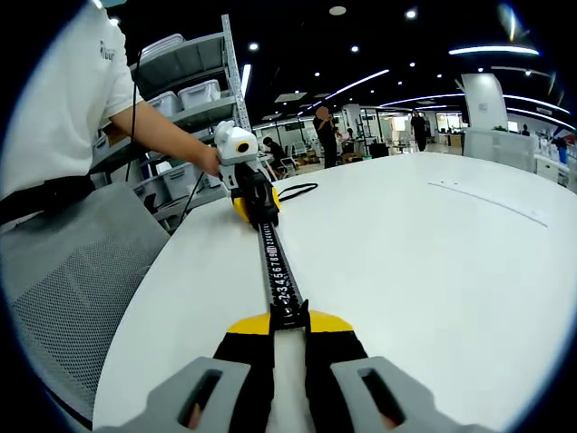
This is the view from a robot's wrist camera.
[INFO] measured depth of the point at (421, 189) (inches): 12.5
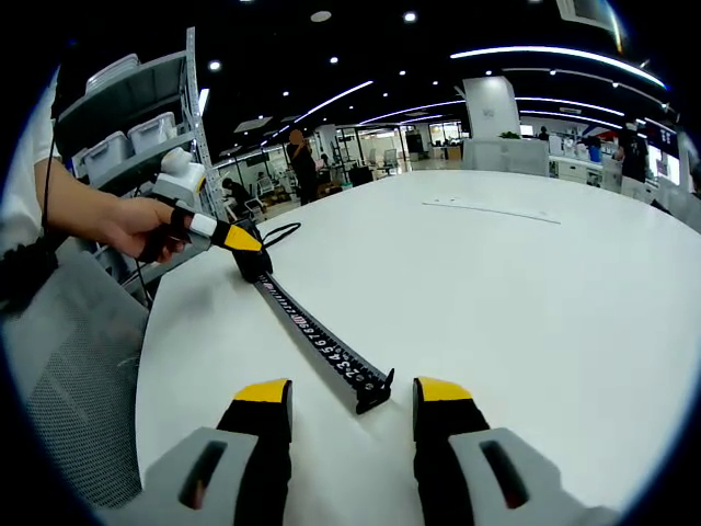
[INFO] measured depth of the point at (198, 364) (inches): 6.7
